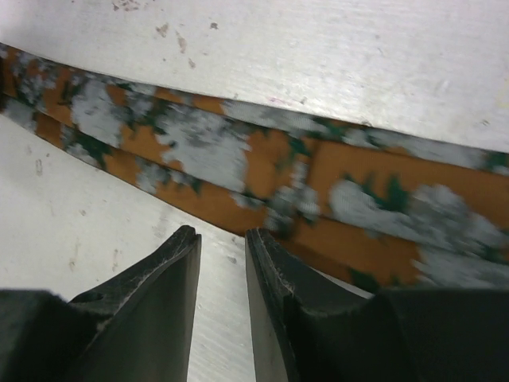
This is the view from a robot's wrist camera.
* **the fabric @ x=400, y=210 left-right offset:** 7.2 centimetres to the right
